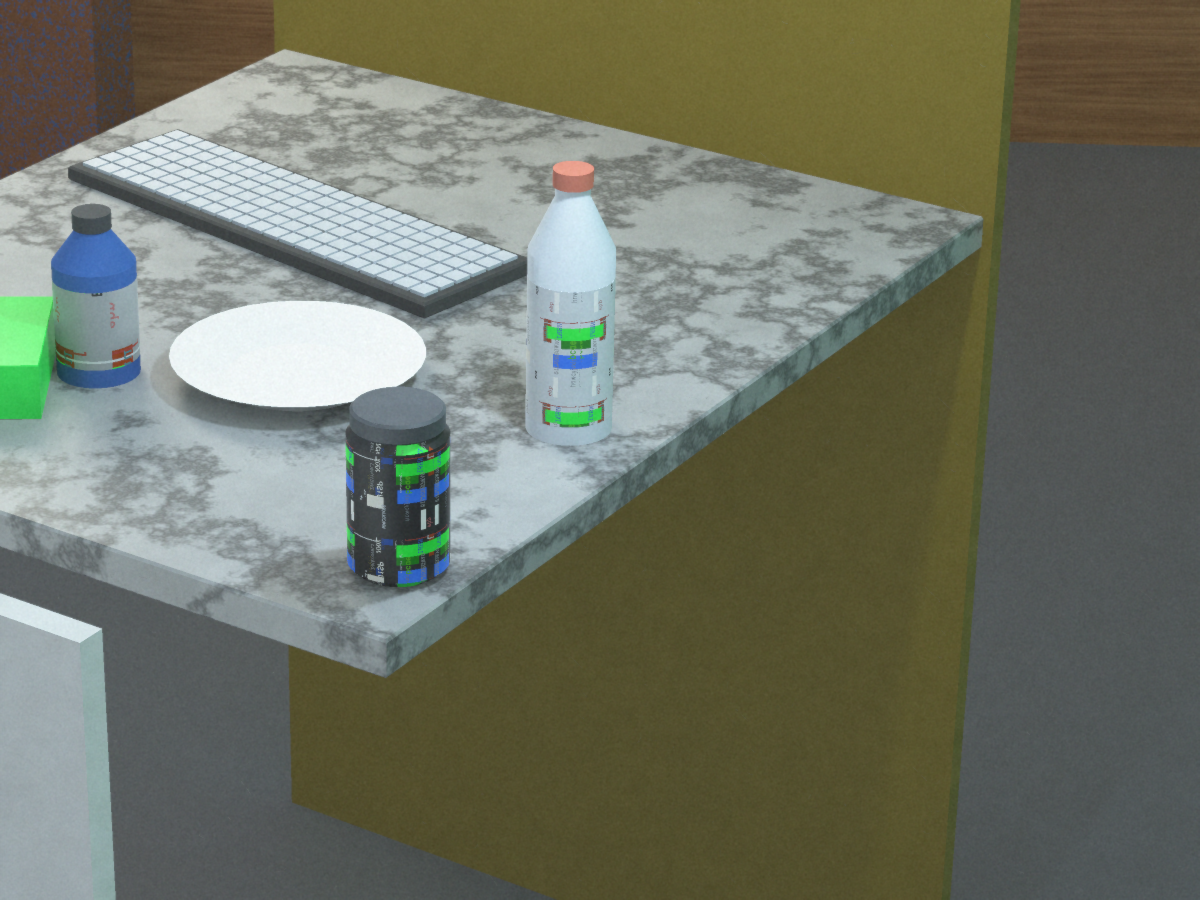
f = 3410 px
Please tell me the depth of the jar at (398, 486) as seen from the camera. Depth: 230 centimeters.
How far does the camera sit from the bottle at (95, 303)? Close to 258 centimeters.
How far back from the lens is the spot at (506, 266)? The spot at (506, 266) sits about 281 centimeters away.
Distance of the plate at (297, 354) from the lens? Depth: 267 centimeters.
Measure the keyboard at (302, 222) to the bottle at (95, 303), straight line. Roughly 33 centimeters.
